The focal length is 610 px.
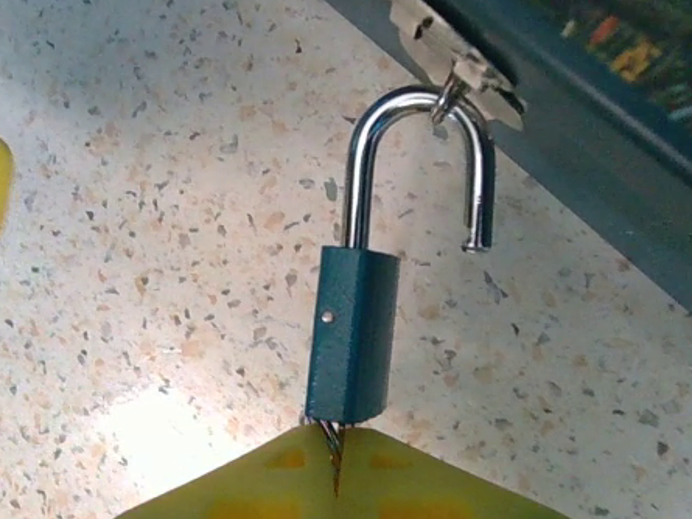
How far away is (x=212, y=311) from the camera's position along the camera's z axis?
0.462 ft

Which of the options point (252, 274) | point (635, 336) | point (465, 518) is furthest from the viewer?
point (252, 274)

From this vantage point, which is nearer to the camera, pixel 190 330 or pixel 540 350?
pixel 540 350

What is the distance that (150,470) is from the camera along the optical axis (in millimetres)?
144

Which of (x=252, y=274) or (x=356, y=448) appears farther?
(x=252, y=274)

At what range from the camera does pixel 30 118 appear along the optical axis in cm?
15.7

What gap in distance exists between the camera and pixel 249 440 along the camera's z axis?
137 millimetres

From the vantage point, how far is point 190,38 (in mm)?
145

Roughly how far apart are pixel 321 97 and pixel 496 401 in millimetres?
75

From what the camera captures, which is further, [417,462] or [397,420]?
[397,420]

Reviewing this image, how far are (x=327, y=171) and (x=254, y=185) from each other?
0.02m

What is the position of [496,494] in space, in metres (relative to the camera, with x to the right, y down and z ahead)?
(0.017, 0.027, 0.071)

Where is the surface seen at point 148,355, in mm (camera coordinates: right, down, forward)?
(-47, 23, 145)

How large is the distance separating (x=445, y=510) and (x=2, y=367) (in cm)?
13.2

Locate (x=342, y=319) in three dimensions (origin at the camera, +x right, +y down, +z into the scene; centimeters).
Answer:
(0.0, 0.8, 8.4)

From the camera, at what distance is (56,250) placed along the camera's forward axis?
15.3cm

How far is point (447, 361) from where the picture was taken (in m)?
0.13

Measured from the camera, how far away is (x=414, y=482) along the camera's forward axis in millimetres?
74

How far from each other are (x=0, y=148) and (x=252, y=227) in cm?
6.3

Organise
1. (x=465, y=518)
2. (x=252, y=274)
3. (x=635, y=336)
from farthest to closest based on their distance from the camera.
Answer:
(x=252, y=274) > (x=635, y=336) > (x=465, y=518)

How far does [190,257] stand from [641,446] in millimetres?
102

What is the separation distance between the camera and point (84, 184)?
0.497 feet

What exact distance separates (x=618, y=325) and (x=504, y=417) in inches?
1.11
